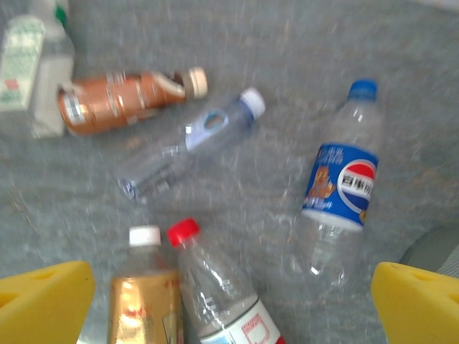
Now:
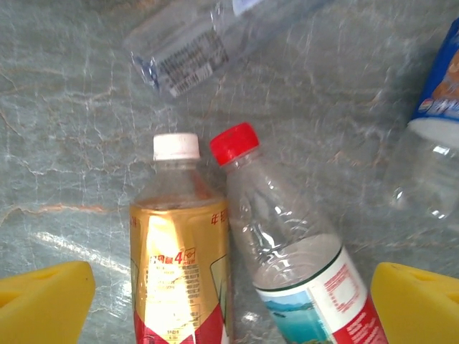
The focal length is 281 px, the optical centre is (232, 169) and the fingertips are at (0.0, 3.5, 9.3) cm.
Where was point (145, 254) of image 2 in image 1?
[117, 310]
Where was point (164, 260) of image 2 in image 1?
[130, 314]
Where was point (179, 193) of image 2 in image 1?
[145, 267]
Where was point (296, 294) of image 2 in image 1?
[222, 337]
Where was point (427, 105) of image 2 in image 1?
[306, 201]
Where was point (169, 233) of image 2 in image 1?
[135, 294]
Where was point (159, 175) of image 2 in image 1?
[132, 256]
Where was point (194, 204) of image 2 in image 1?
[154, 274]
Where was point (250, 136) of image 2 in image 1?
[193, 227]
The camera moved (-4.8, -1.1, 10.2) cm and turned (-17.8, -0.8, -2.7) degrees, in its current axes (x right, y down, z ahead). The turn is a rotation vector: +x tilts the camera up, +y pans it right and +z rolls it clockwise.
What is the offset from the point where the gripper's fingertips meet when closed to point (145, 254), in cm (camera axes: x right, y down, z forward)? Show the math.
In image 1: (117, 310)
Lens distortion: small
Without the rotation = (117, 310) rotated by (17.8, 0.8, 2.7) degrees = (128, 208)
Shift in y = 208 - 254 = -46 px
Pixels from centre = 208 - 169 = 39 px
Depth = (focal length × move down - pixels from centre × move ahead) / shift = (281 × (-1.1) - 39 × 10.2) / (-46) = (-309.1 - 397.8) / (-46) = -706.9 / (-46) = 15.4 cm
Right of the camera = (x - centre x) × depth / focal length = (145 - 232) × 15.4 / 281 = -4.8 cm
Down from the camera = (y - centre y) × depth / focal length = (254 - 169) × 15.4 / 281 = 4.7 cm
From the fingertips = (right, down, depth) - fingertips = (-4.8, 4.7, 15.4) - (0.0, 3.5, 9.3) = (-4.8, 1.2, 6.1) cm
Between the fingers? no
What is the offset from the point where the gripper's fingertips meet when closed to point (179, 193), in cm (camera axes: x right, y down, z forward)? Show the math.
In image 1: (145, 267)
Lens distortion: small, but the shift is too small to rely on once the turn is undone
Depth ≈ 17.2 cm
Right of the camera = (x - centre x) × depth / focal length = (179 - 232) × 17.2 / 281 = -3.2 cm
Down from the camera = (y - centre y) × depth / focal length = (193 - 169) × 17.2 / 281 = 1.5 cm
From the fingertips = (right, down, depth) - fingertips = (-3.2, 1.5, 17.2) - (0.0, 3.5, 9.3) = (-3.2, -2.0, 7.9) cm
Between the fingers? no
